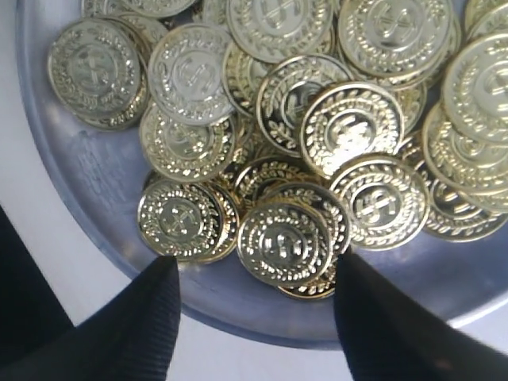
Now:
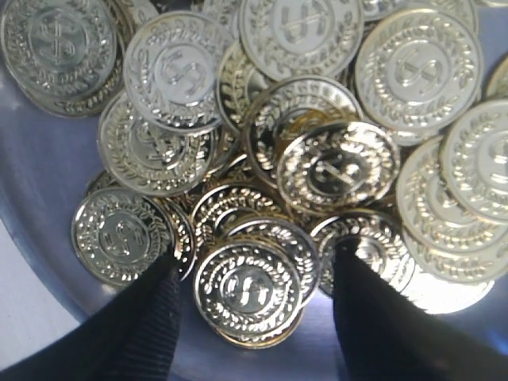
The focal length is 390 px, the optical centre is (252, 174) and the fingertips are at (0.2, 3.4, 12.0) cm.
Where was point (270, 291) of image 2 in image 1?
[302, 242]
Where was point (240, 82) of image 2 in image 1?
[242, 73]
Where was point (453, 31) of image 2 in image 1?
out of view
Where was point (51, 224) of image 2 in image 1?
[118, 221]
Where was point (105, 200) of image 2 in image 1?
[159, 191]
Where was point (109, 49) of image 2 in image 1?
[133, 68]
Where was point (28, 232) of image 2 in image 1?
[102, 232]
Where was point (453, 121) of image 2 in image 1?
[438, 58]
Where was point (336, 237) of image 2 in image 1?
[353, 187]
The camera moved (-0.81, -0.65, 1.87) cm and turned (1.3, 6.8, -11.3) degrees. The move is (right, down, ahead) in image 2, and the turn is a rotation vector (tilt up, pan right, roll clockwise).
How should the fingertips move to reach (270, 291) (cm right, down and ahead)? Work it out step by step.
Same point in image 1: (302, 242)
Lens distortion: small
With the camera's turn undone = (302, 242) rotated by (-1.3, -6.8, 11.3) degrees = (241, 255)
Disparity in y = 255 - 291 = -36 px
Pixels from centre = 255 - 174 = 81 px
Depth = (focal length × move down - pixels from centre × move ahead) / disparity = (390 × (-0.65) - 81 × 1.87) / (-36) = (-253.5 - 151.47) / (-36) = -404.97 / (-36) = 11.2 cm
Right of the camera = (x - centre x) × depth / focal length = (270 - 252) × 11.2 / 390 = 0.5 cm
Down from the camera = (y - centre y) × depth / focal length = (291 - 174) × 11.2 / 390 = 3.4 cm
From the fingertips = (right, down, depth) - fingertips = (0.5, 3.4, 11.2) - (0.2, 3.4, 12.0) = (0.3, 0.0, -0.8) cm
Between the fingers? yes
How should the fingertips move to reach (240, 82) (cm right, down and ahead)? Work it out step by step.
Same point in image 1: (242, 73)
Lens distortion: small
With the camera's turn undone = (242, 73) rotated by (-1.3, -6.8, 11.3) degrees = (215, 77)
Disparity in x = 215 - 240 = -25 px
Pixels from centre = 215 - 252 = -37 px
Depth = (focal length × move right - pixels from centre × move ahead) / disparity = (390 × (-0.81) - (-37) × 1.87) / (-25) = (-315.9 - (-69.19)) / (-25) = -246.71 / (-25) = 9.9 cm
Right of the camera = (x - centre x) × depth / focal length = (240 - 252) × 9.9 / 390 = -0.3 cm
Down from the camera = (y - centre y) × depth / focal length = (82 - 174) × 9.9 / 390 = -2.3 cm
From the fingertips = (right, down, depth) - fingertips = (-0.3, -2.3, 9.9) - (0.2, 3.4, 12.0) = (-0.5, -5.7, -2.1) cm
Between the fingers? no
